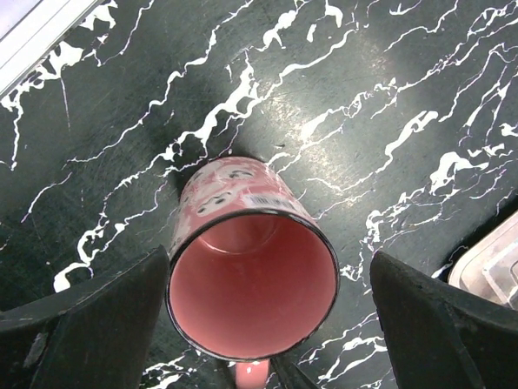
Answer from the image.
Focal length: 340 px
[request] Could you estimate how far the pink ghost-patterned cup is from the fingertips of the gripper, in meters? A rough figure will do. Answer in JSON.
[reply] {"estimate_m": 0.09}
